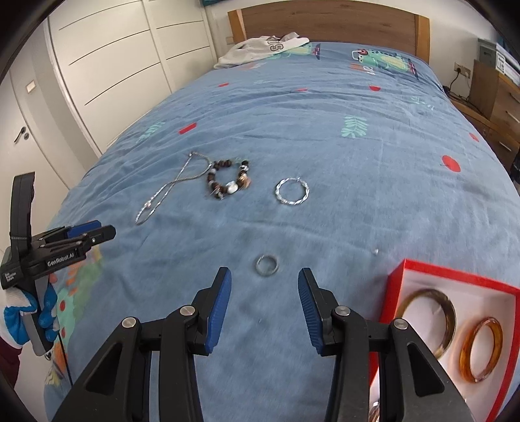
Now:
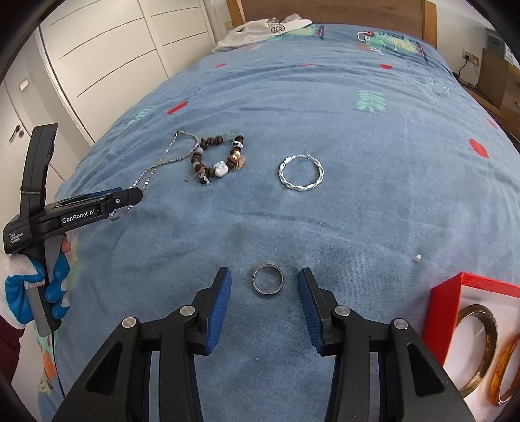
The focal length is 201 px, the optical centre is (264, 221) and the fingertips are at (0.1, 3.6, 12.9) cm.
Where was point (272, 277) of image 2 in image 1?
[270, 263]
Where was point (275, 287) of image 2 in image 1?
[272, 269]
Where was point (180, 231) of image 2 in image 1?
[201, 233]
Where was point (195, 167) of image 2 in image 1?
[211, 185]
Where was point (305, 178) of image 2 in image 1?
[294, 196]
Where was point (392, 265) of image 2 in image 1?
[355, 256]
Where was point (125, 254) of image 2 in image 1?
[152, 251]
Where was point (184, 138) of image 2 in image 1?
[198, 158]
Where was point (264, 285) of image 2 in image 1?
[264, 268]
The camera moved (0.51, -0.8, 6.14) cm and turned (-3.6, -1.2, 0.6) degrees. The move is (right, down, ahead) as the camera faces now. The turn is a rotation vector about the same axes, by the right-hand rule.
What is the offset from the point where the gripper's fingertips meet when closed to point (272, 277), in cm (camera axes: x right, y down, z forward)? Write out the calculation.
In image 1: (270, 263)
Lens distortion: small
With the camera's turn undone = (270, 263) rotated by (3.6, 1.2, -0.6) degrees = (274, 250)
Parallax in y = 250 − 277 = -27 px
Pixels from centre = 250 − 221 = 29 px
Depth = (focal length × move down − pixels from centre × move ahead) ÷ parallax = (201 × (-0.8) − 29 × 6.14) ÷ (-27) = (-160.8 − 178.06) ÷ (-27) = -338.86 ÷ (-27) = 12.6 cm
Right of the camera = (x − centre x) × depth ÷ focal length = (272 − 264) × 12.6 ÷ 201 = 0.5 cm
Down from the camera = (y − centre y) × depth ÷ focal length = (277 − 221) × 12.6 ÷ 201 = 3.5 cm
From the fingertips = (right, down, depth) − fingertips = (0.5, 3.5, 12.6) − (0.1, 3.6, 12.9) = (0.4, -0.1, -0.3) cm
If I closed now, would that point be between the fingertips? yes
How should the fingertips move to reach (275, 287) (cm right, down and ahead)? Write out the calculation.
In image 1: (272, 269)
Lens distortion: small
With the camera's turn undone = (272, 269) rotated by (3.6, 1.2, -0.6) degrees = (277, 256)
Parallax in y = 256 − 287 = -31 px
Pixels from centre = 256 − 221 = 35 px
Depth = (focal length × move down − pixels from centre × move ahead) ÷ parallax = (201 × (-0.8) − 35 × 6.14) ÷ (-31) = (-160.8 − 214.9) ÷ (-31) = -375.7 ÷ (-31) = 12.1 cm
Right of the camera = (x − centre x) × depth ÷ focal length = (275 − 264) × 12.1 ÷ 201 = 0.7 cm
Down from the camera = (y − centre y) × depth ÷ focal length = (287 − 221) × 12.1 ÷ 201 = 4.0 cm
From the fingertips = (right, down, depth) − fingertips = (0.7, 4.0, 12.1) − (0.1, 3.6, 12.9) = (0.6, 0.4, -0.8) cm
If I closed now, would that point be between the fingertips? yes
